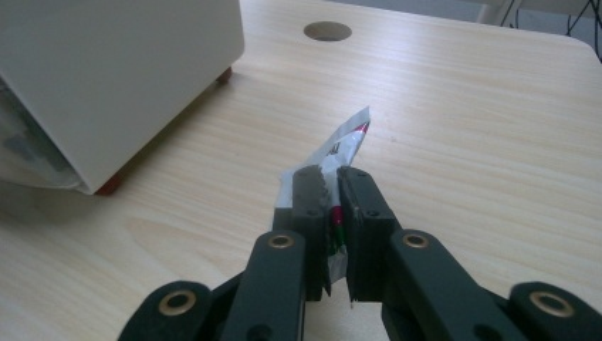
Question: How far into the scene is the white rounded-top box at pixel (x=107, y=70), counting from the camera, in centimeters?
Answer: About 13.6 centimeters

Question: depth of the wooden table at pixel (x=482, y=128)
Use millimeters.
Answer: About 212 millimeters

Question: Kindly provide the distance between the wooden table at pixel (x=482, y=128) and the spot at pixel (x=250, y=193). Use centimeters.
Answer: About 16.4 centimeters

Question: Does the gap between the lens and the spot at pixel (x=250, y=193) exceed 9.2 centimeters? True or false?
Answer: True

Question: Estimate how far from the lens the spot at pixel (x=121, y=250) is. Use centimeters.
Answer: About 14.8 centimeters

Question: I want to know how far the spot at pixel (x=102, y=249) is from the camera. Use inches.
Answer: About 5.9 inches

